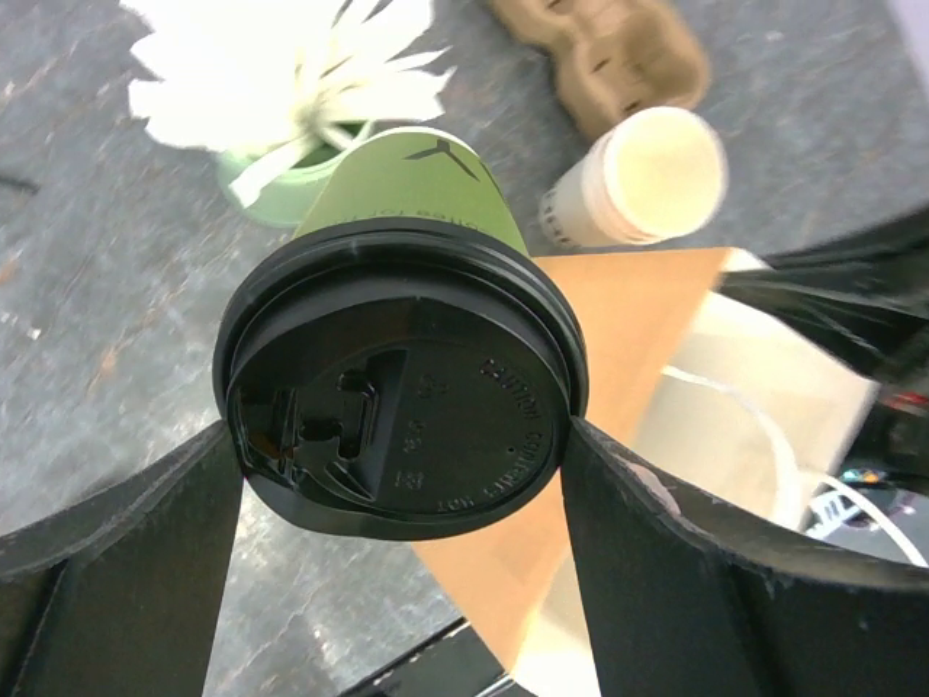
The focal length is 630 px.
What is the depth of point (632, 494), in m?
0.098
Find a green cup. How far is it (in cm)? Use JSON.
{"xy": [414, 174], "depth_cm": 16.0}
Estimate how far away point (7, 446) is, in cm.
47.3
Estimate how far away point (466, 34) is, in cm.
54.6
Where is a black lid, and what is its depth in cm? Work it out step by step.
Location: (401, 373)
Endpoints: (215, 378), (585, 378)
Apparent span = 585 − 215 = 370 px
Actual span ≈ 8.1 cm
Depth = focal length × actual span ÷ apparent span = 630 × 8.1 ÷ 370 = 13.8 cm
